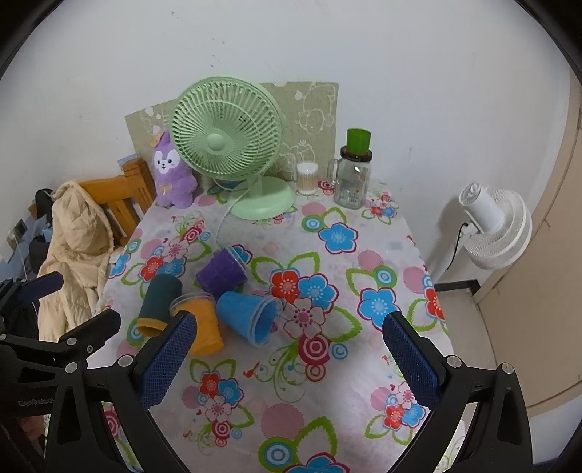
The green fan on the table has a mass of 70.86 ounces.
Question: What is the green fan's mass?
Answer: The green fan's mass is 70.86 ounces.

Question: Is the blue cup at <251, 313> less than 0.66 meters out from the lens? True or false?
Answer: True.

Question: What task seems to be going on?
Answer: The gripper seems to be about to handle the colored cup-like items on the table.

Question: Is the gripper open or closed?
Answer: Open

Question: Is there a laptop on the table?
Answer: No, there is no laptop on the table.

